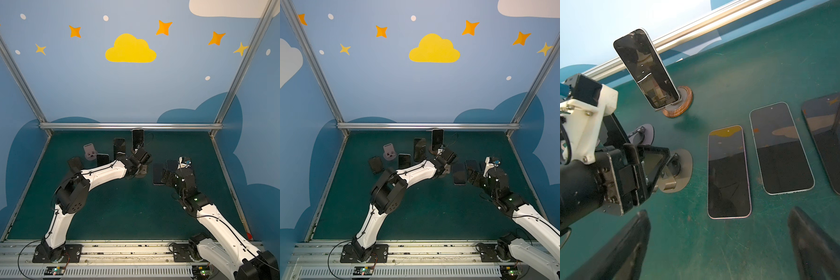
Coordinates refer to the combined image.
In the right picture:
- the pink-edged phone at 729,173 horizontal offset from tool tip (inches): 1.0 right
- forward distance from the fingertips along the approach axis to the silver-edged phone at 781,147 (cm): 15.6
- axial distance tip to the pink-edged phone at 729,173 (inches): 5.9
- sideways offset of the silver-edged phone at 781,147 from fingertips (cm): 11.0 right
